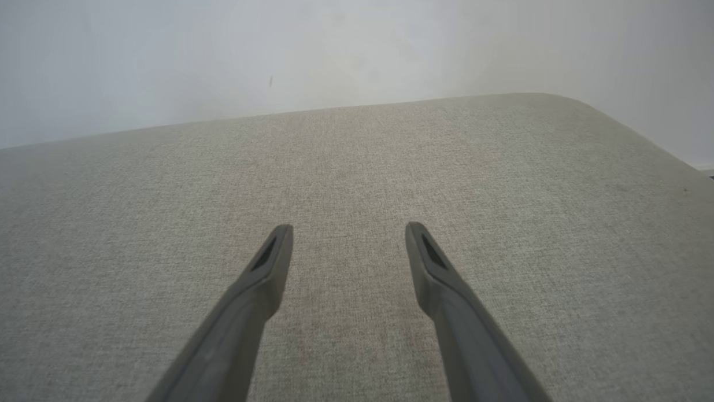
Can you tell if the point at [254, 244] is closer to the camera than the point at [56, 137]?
yes
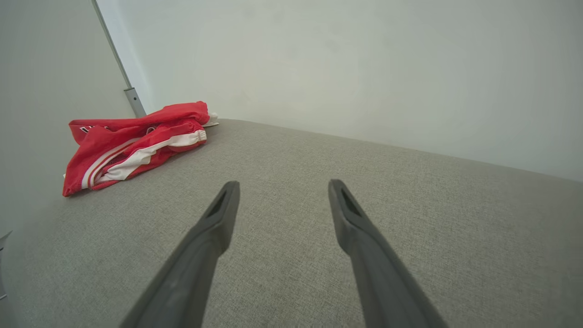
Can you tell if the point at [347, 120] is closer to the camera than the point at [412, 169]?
no
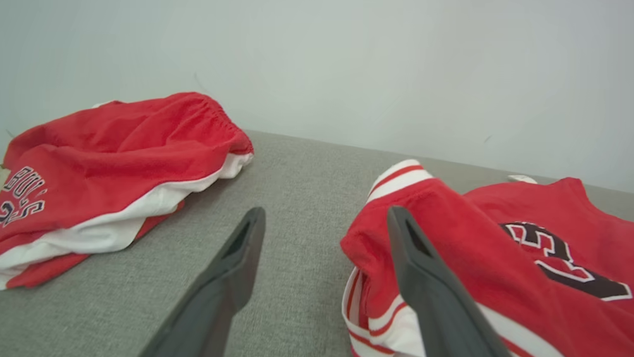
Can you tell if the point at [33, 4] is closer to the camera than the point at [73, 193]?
no
